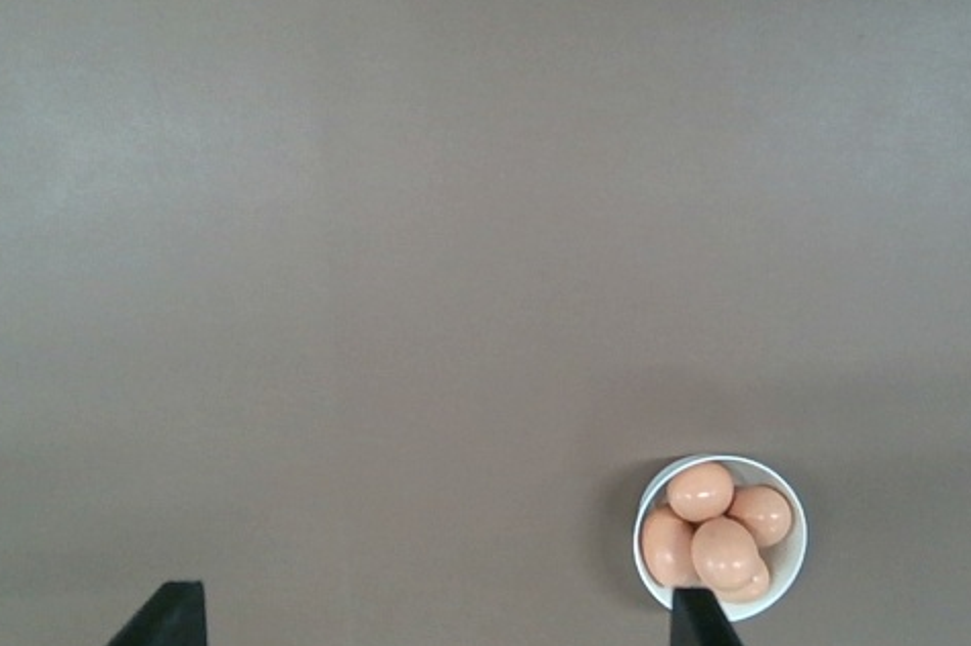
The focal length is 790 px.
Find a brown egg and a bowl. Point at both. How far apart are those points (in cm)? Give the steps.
Brown egg: pixel (759, 508), depth ≈ 53.4 cm
Bowl: pixel (785, 557), depth ≈ 54.2 cm
Gap in the image plane ≈ 4.2 cm
Depth gap = 54.2 − 53.4 = 0.8 cm
Total distance = √(gap in the image plane² + depth gap²) = √(4.2² + 0.8²) = 4.3 cm
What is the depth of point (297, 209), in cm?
55.2
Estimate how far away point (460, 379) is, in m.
0.566
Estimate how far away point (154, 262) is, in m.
0.555
